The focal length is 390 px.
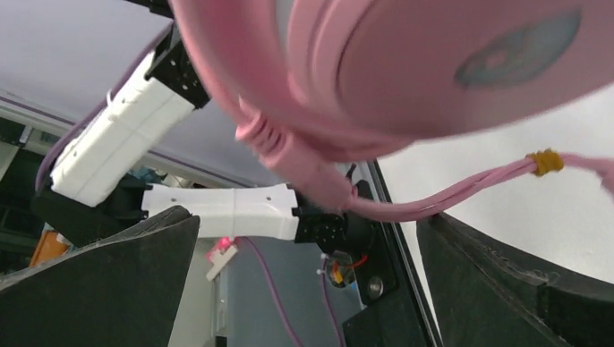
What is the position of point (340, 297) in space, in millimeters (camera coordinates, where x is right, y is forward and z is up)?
(54, 616, -197)

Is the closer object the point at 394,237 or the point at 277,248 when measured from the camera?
the point at 394,237

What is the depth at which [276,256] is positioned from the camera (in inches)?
32.40

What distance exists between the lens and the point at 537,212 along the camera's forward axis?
0.409 meters

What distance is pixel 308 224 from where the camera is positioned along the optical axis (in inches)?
20.41

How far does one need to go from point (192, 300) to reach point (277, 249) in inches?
15.73

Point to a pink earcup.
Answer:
[473,41]

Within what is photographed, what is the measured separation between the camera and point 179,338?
3.416 ft

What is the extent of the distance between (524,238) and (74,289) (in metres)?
0.439

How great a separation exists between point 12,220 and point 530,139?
9.394ft

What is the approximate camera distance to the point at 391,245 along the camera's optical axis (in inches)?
22.00

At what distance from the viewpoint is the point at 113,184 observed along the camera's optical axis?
16.47 inches

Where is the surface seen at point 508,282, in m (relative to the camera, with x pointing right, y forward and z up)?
(0.043, 0.081, -0.023)

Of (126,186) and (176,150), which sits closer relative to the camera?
(126,186)

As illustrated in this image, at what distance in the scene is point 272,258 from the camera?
82.9 centimetres

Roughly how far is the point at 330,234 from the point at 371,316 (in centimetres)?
13.0

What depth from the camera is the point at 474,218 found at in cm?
46.8

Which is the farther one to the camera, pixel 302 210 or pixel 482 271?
pixel 302 210
